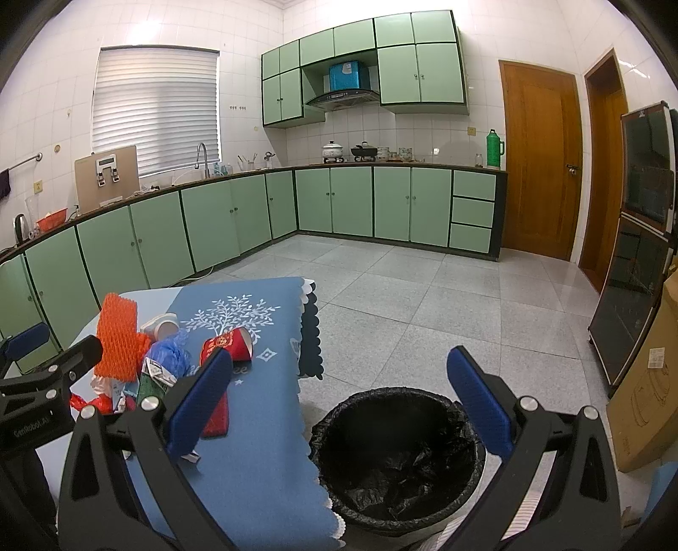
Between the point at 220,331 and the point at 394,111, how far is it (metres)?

2.59 meters

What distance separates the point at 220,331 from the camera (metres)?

0.43 meters

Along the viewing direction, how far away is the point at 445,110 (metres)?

1.95 meters

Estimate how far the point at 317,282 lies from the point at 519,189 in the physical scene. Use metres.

2.13 meters

